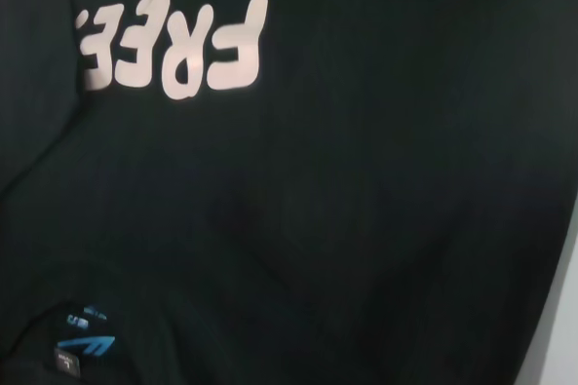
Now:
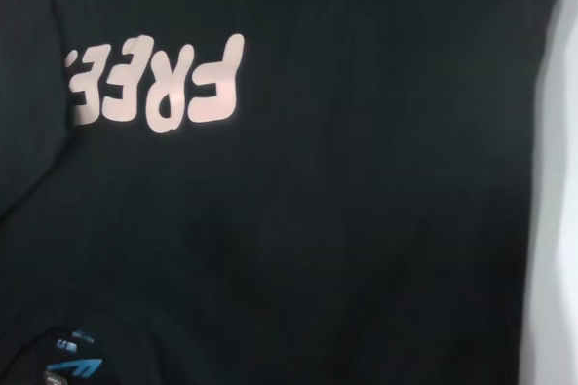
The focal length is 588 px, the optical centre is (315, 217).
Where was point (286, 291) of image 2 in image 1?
[311, 273]
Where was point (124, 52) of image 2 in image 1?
[138, 12]
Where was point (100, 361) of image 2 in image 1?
[113, 338]
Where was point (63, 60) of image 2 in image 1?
[74, 21]
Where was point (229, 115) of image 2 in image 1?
[251, 82]
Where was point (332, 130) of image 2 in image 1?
[365, 100]
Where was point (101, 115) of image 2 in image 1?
[114, 80]
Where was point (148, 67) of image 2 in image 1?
[164, 29]
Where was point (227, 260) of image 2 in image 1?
[248, 238]
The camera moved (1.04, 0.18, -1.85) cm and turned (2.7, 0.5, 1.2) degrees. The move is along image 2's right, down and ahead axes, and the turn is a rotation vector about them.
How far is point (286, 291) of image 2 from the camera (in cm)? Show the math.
Same point in image 1: (311, 273)
Lens distortion: small
Without the rotation = (311, 273) rotated by (-2.7, -0.5, -1.2) degrees = (307, 301)
Parallax in x = 307 - 286 = 21 px
Pixels from centre = 307 - 315 = -8 px
Depth = (focal length × move right - pixels from centre × move ahead) / parallax = (588 × 1.04 - (-8) × (-1.85)) / 21 = (611.52 - 14.8) / 21 = 596.72 / 21 = 28.4 cm
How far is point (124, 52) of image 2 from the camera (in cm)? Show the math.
Same point in image 1: (138, 12)
Lens distortion: small
Without the rotation = (138, 12) rotated by (-2.7, -0.5, -1.2) degrees = (131, 46)
Parallax in x = 131 - 124 = 7 px, too small to triangulate
Depth by eye ≈ 37.9 cm
